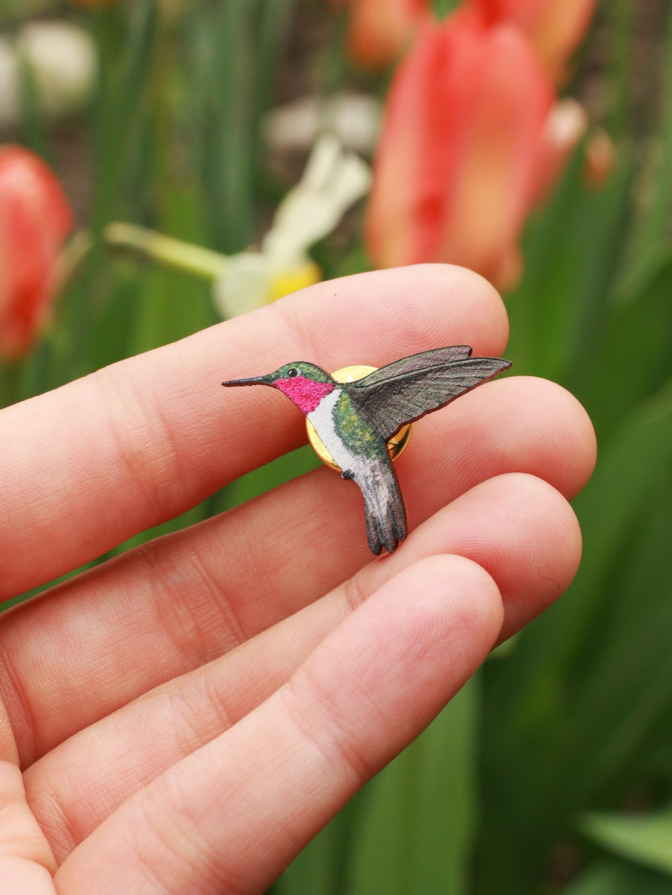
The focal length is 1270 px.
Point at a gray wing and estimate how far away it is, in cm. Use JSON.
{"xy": [417, 387], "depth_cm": 16.2}
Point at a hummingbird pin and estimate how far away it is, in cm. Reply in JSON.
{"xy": [378, 420], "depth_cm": 16.6}
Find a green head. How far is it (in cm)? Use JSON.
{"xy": [295, 383], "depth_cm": 16.8}
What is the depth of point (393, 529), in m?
0.16
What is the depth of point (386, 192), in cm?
19.3
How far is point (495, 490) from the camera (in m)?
0.16
